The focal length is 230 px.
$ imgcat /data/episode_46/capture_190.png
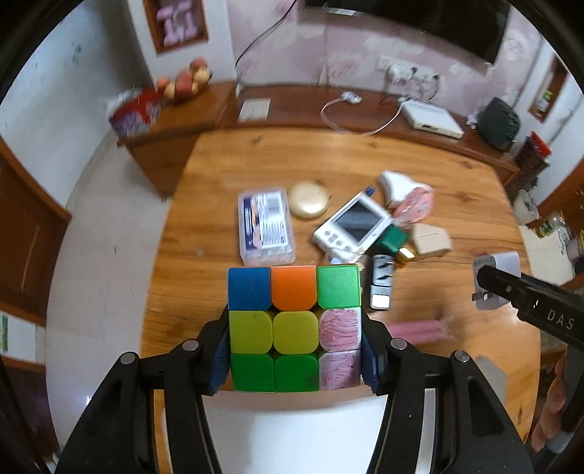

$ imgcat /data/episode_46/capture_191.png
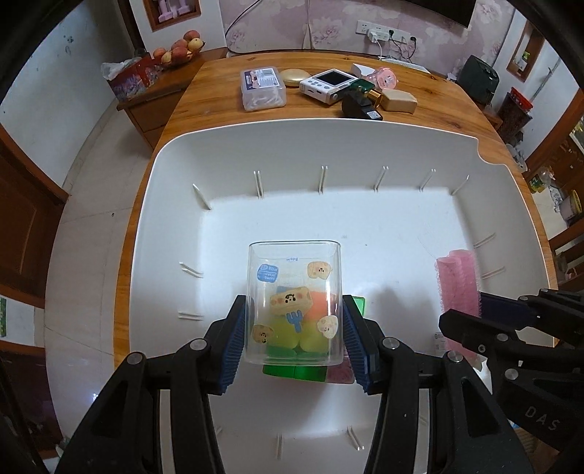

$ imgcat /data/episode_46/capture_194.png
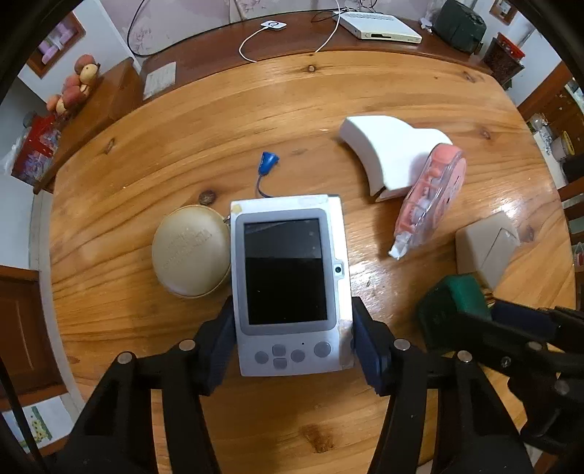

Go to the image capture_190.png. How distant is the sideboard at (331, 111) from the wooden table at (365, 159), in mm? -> 695 mm
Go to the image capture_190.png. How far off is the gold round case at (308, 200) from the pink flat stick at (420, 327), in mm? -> 203 mm
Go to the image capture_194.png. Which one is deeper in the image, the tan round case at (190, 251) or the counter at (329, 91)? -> the counter
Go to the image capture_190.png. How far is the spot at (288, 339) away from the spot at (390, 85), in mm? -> 1362 mm
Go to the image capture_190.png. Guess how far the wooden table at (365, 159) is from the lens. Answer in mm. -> 335 mm
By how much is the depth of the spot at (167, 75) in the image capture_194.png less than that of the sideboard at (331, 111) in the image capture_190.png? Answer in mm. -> 336 mm
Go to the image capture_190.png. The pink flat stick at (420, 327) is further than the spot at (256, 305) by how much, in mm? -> 119 mm
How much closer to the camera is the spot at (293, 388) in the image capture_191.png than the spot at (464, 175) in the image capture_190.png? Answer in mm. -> 183 mm
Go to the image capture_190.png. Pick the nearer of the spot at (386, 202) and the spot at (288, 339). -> the spot at (288, 339)
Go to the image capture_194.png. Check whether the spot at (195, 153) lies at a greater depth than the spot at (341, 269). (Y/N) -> Y
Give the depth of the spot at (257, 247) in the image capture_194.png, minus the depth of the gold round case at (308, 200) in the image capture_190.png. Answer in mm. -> -175 mm
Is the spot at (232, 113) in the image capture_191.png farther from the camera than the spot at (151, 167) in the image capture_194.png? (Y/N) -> Y
